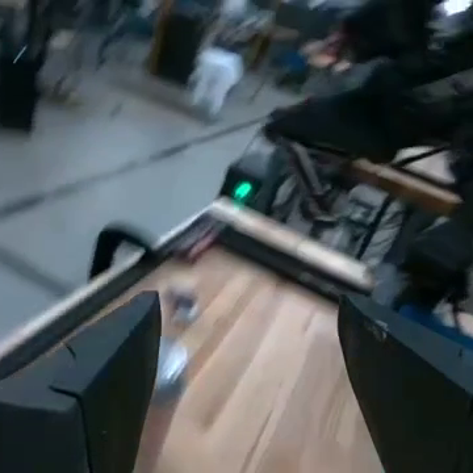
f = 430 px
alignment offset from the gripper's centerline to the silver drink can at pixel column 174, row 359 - 4 centimetres to the left, 14 centimetres down
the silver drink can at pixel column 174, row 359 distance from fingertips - 23 centimetres
